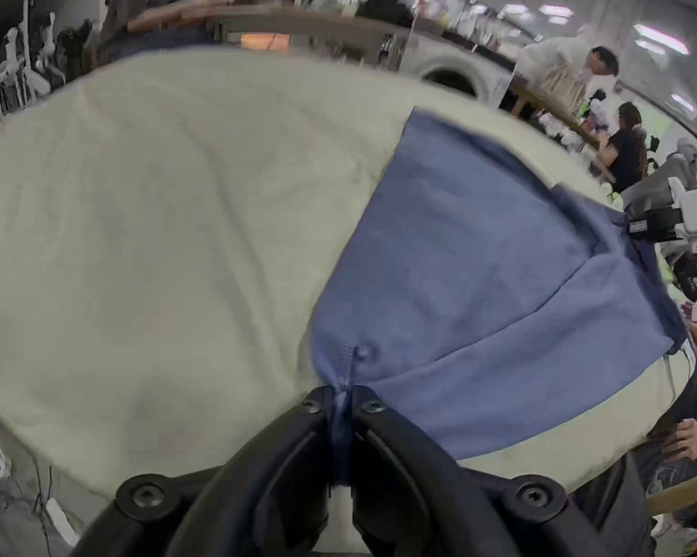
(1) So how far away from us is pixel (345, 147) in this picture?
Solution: Maybe 25.0 cm.
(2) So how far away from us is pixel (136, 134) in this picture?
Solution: Maybe 19.8 cm.
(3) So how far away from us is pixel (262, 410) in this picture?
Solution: Maybe 10.7 cm.
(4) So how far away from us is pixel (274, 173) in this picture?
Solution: Maybe 19.9 cm.
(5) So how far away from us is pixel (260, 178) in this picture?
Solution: Maybe 19.2 cm.
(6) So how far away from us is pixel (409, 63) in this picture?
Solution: Maybe 98.7 cm.
